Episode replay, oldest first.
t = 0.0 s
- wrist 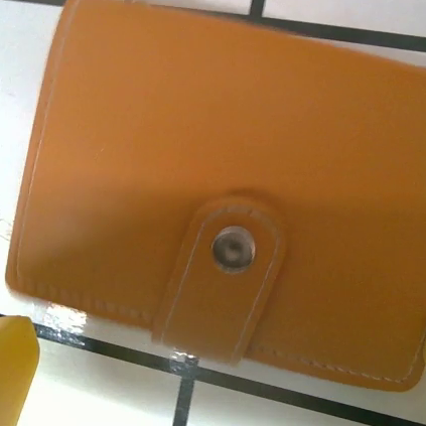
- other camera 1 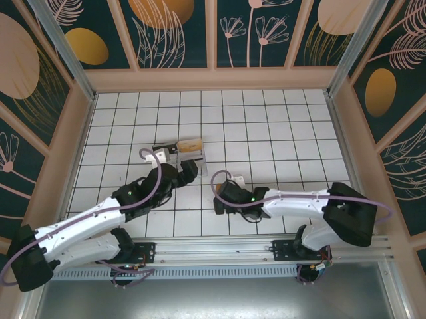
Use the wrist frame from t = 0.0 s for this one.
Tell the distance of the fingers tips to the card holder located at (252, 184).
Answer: 0.036 m
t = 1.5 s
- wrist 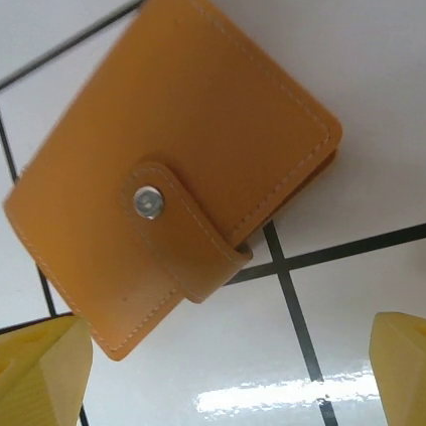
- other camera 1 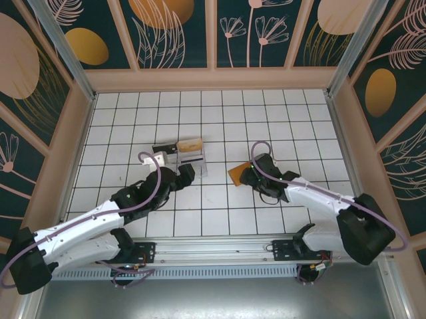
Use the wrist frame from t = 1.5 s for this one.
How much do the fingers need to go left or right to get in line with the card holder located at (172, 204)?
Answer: left by 0.016 m
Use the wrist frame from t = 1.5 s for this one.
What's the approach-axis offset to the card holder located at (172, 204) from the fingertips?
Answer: 0.030 m
